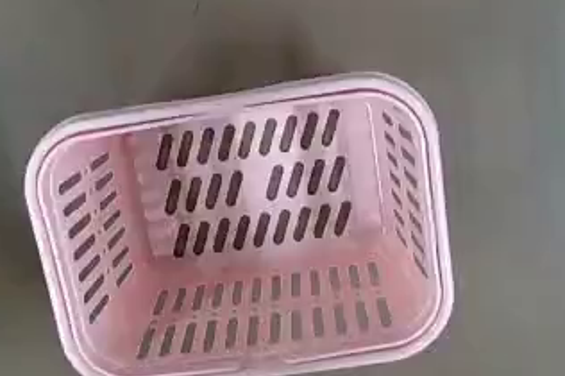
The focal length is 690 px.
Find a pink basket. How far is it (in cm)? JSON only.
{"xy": [252, 233], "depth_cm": 62.4}
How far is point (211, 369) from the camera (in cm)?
48.9
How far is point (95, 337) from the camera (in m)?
0.504
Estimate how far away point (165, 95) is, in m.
0.597
